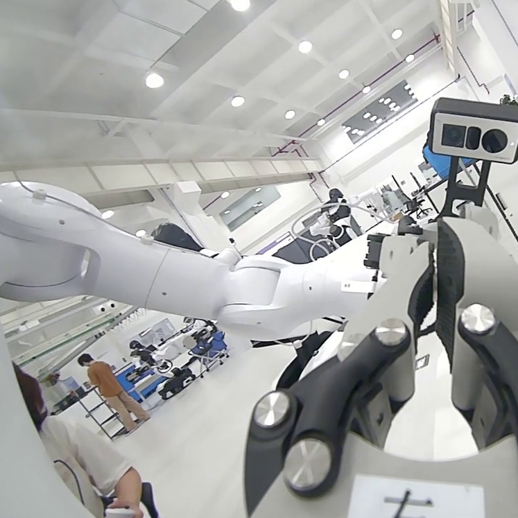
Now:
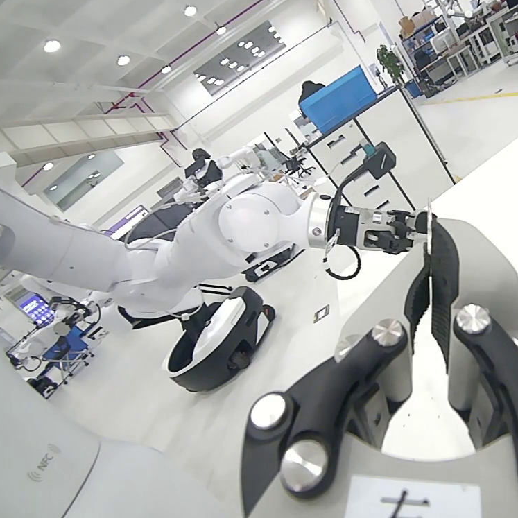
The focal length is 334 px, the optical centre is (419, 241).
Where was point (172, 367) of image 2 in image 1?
[277, 392]
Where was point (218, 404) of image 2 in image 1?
hidden
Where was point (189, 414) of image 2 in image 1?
hidden
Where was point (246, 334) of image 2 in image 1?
hidden
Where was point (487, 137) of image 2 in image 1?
out of view
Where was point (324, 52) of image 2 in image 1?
hidden
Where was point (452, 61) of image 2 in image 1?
out of view
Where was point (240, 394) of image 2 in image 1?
hidden
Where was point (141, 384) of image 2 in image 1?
[252, 399]
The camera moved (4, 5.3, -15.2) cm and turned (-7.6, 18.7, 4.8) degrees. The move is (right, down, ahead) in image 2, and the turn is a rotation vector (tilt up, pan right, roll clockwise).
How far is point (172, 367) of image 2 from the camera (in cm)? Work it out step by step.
Match in image 1: (277, 392)
Lens distortion: too large to triangulate
Estimated depth: about 248.2 cm
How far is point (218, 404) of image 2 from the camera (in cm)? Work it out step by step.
Match in image 1: hidden, so can't triangulate
Estimated depth: about 228.0 cm
